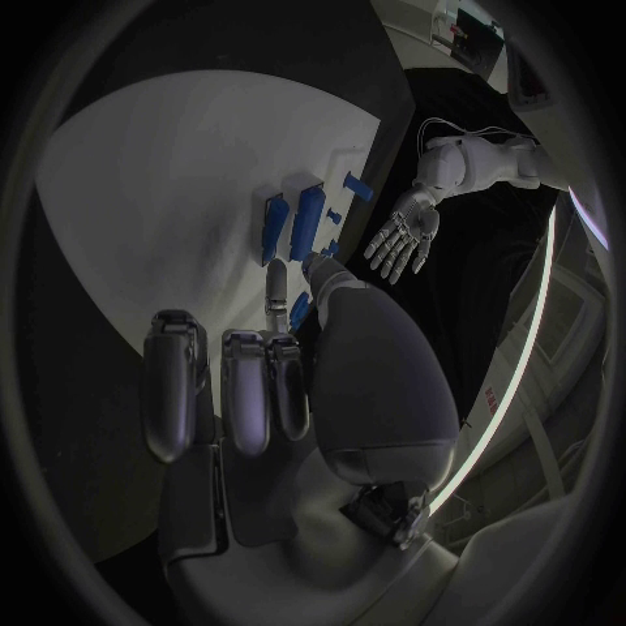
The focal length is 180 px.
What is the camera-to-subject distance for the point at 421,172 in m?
0.277

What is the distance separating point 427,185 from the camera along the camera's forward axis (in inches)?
10.85

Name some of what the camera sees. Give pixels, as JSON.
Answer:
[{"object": "blocks", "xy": [309, 219]}]

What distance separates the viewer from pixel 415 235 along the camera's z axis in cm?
31.4

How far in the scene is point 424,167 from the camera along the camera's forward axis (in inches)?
10.62
